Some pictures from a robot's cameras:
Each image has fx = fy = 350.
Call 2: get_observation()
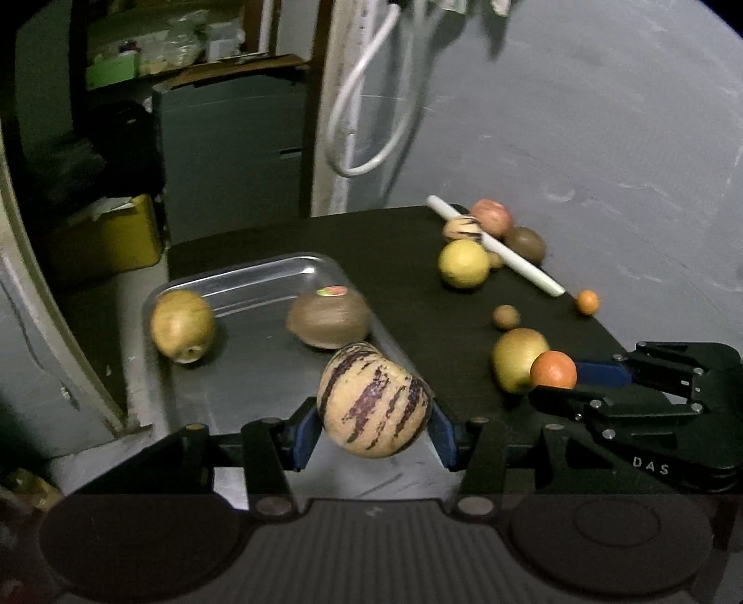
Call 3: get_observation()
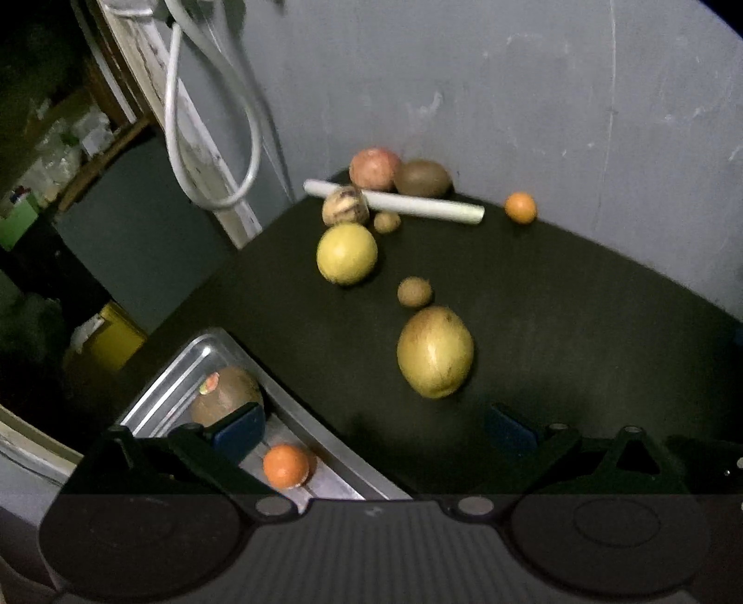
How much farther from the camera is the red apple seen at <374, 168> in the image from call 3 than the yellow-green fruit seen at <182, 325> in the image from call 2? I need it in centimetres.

15.6cm

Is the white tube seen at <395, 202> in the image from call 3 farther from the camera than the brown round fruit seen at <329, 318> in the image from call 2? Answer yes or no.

yes

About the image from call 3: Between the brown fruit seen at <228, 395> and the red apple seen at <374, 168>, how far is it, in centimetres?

~30.2cm

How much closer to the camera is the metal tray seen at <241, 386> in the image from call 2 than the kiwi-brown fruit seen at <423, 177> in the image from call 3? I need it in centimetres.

10.3cm

